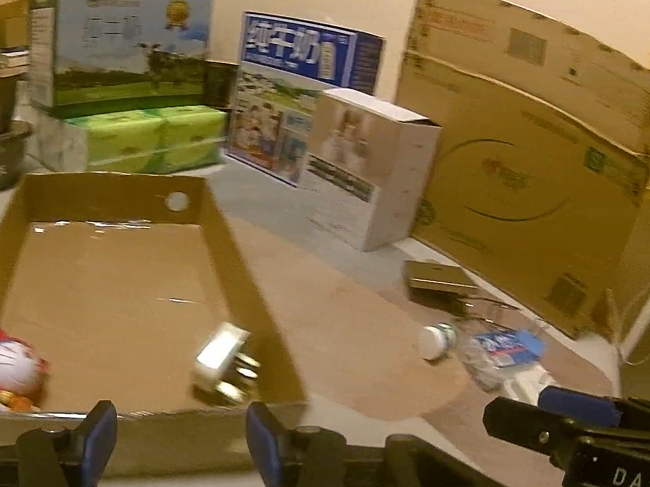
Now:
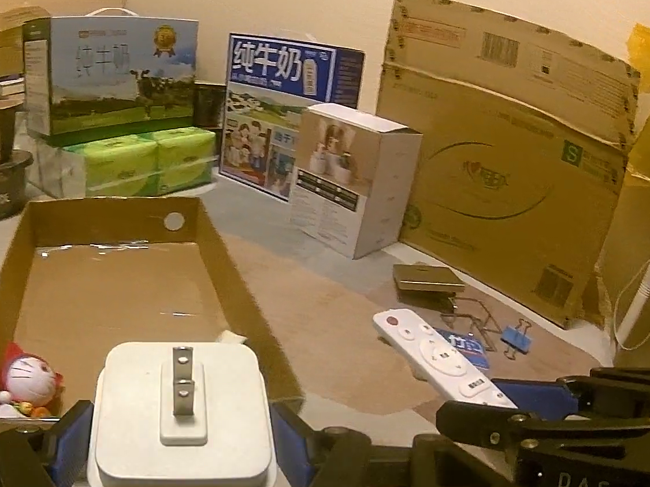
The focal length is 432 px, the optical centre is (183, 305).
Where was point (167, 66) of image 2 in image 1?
[178, 41]
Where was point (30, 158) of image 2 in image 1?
[30, 129]
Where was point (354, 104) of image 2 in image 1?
[371, 92]
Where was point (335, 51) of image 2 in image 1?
[355, 35]
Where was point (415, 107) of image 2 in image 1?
[436, 99]
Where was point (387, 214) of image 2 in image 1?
[400, 208]
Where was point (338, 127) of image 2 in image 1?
[355, 114]
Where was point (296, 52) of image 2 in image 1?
[314, 34]
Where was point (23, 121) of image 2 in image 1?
[25, 91]
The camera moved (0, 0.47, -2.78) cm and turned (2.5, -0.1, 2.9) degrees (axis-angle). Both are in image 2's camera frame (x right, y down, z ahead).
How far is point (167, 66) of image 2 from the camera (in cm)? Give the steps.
In image 1: (178, 41)
Lens distortion: too large to triangulate
Estimated depth ≈ 64.4 cm
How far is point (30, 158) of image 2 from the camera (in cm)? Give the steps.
In image 1: (30, 129)
Lens distortion: too large to triangulate
Estimated depth ≈ 60.7 cm
